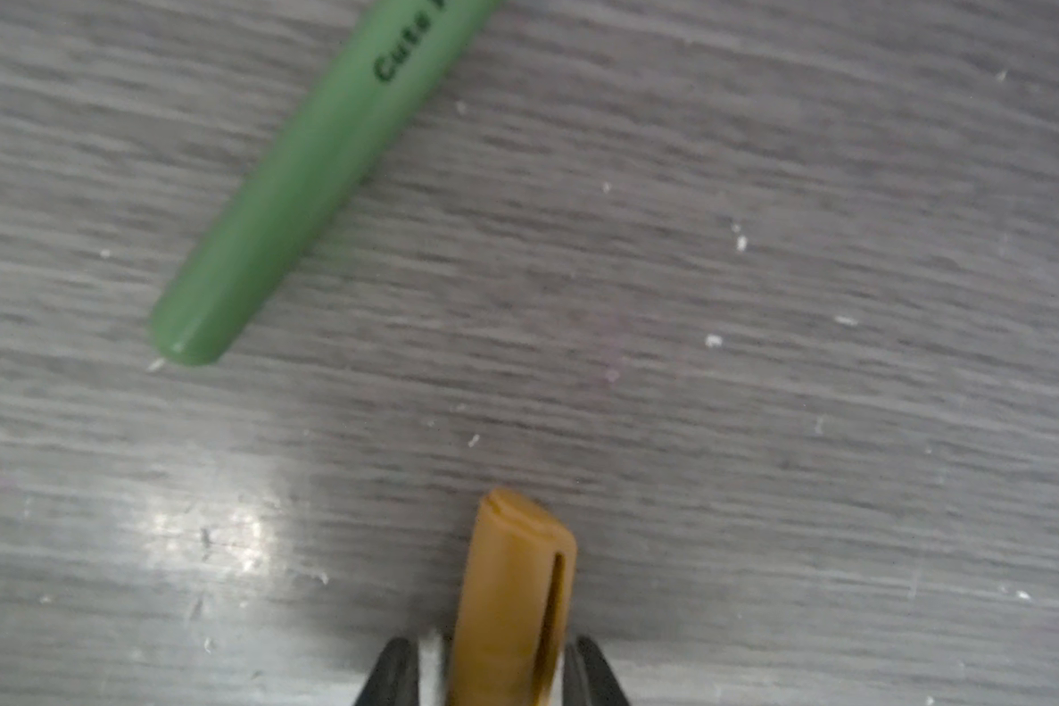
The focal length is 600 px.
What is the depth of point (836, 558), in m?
0.10
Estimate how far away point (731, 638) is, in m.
0.10
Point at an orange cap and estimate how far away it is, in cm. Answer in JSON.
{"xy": [518, 580], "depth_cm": 8.5}
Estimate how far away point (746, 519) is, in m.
0.10
